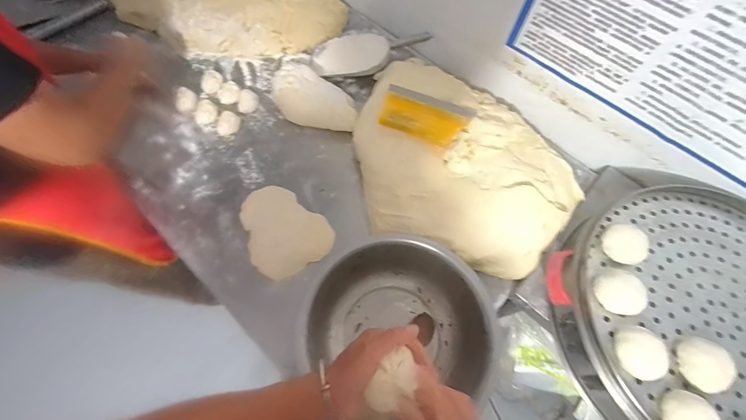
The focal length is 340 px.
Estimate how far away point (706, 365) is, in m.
0.484
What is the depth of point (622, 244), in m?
0.566
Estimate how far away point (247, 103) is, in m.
0.802
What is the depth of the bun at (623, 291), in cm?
54.8
